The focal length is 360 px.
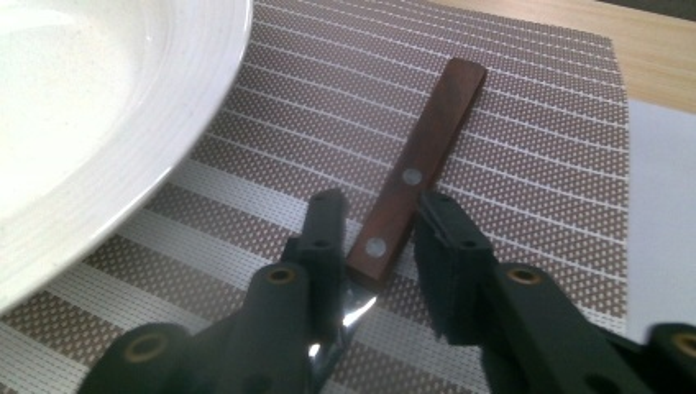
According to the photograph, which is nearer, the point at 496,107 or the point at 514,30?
the point at 496,107

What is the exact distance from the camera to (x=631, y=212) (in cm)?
11.8

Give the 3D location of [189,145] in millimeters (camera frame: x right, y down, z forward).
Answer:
(-38, -12, 85)

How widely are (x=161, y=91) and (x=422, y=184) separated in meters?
0.083

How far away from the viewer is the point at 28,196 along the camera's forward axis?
109 mm

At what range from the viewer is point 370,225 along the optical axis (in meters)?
0.105

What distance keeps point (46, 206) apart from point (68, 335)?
0.124ft

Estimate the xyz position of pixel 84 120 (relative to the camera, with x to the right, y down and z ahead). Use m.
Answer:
(-0.092, -0.027, 0.125)

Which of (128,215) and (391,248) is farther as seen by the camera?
(391,248)

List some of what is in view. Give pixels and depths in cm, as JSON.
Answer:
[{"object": "fork", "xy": [419, 176], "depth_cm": 11.4}, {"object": "striped mat", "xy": [526, 164], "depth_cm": 12.7}]

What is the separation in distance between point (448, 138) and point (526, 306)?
0.073 meters

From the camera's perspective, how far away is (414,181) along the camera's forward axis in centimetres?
11.3

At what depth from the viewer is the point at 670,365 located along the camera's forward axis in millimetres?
54

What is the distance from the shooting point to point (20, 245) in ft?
0.258

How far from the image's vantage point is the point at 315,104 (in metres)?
0.139

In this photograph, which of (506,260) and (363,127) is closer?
(506,260)

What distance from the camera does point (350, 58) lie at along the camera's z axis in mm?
152
